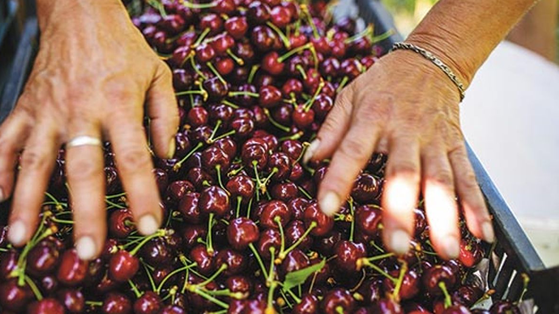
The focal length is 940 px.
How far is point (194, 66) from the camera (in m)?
0.813
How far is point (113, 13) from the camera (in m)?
0.651
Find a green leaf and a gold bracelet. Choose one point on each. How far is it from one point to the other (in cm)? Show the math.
Green leaf: pixel (301, 275), depth ≈ 63.0 cm
Gold bracelet: pixel (434, 62), depth ≈ 65.2 cm
Difference across the image ≈ 17.2 cm
Depth difference = 65.2 - 63.0 = 2.2 cm
Distance = sqrt(difference across the image^2 + depth difference^2) = sqrt(17.2^2 + 2.2^2) = 17.3 cm
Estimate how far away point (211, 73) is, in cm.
82.6
